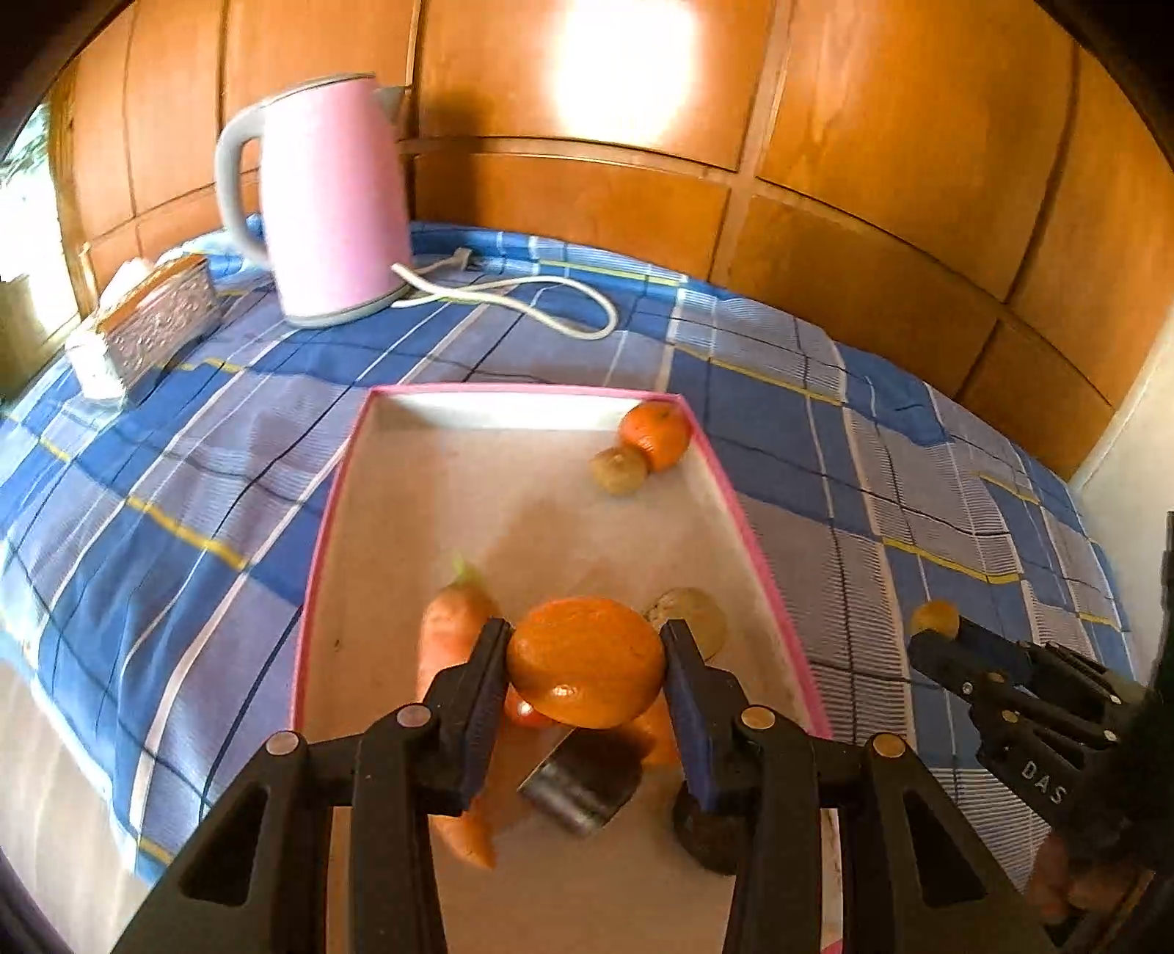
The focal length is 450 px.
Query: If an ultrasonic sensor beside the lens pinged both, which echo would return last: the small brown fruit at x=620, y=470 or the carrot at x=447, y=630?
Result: the small brown fruit
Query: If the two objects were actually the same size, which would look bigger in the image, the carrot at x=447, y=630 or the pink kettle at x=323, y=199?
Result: the carrot
